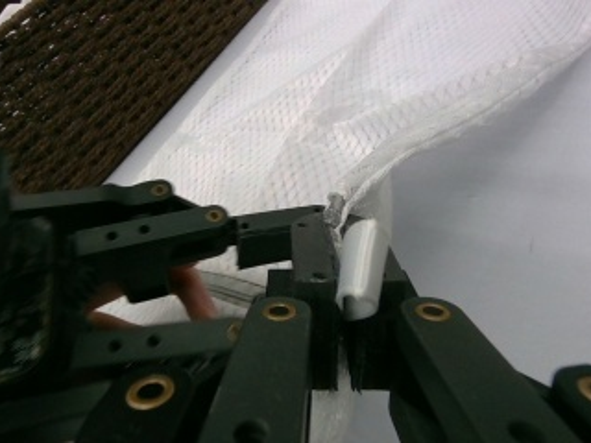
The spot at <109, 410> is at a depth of 5.3 centimetres.
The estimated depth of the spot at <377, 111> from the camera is 24.2 centimetres.
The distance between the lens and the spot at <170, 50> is 35.7 centimetres.
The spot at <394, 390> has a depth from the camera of 7.7 centimetres.
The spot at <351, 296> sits 7.6 centimetres from the camera.
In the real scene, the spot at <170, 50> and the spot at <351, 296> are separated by 34.8 centimetres, point to point.
